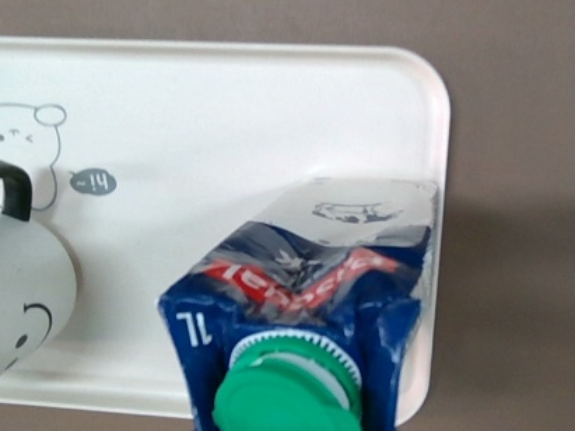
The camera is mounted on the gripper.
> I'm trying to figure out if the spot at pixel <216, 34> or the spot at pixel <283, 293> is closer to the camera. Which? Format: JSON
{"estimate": "spot at pixel <283, 293>"}
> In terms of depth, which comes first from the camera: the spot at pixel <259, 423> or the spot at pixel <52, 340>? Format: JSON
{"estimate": "spot at pixel <259, 423>"}
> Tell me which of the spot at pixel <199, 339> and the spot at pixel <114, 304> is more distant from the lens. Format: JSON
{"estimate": "spot at pixel <114, 304>"}
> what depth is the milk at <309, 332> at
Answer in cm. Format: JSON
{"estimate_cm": 10.3}
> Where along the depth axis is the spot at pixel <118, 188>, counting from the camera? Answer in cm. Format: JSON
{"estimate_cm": 33.0}
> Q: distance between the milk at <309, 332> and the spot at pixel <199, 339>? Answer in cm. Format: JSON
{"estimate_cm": 2.3}
